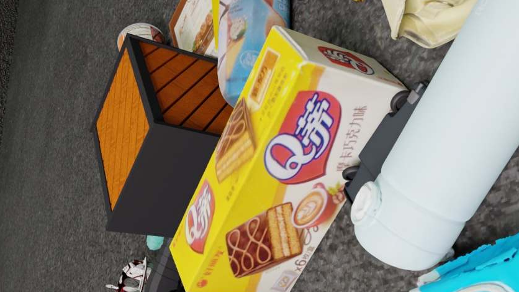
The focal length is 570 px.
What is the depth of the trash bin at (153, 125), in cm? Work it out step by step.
Endpoints: (186, 51), (118, 232)
Actual size ~ 21.9 cm
Apparent size = sqrt((186 - 118)**2 + (232 - 51)**2) = 193 px
Distance from the camera = focal length * actual size / apparent size = 570 * 21.9 / 193 = 64.7 cm
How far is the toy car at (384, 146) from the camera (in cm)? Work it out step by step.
Endpoints: (427, 81), (347, 199)
Actual size ~ 10.7 cm
Apparent size = sqrt((427 - 347)**2 + (199 - 81)**2) = 143 px
Distance from the camera = focal length * actual size / apparent size = 570 * 10.7 / 143 = 42.7 cm
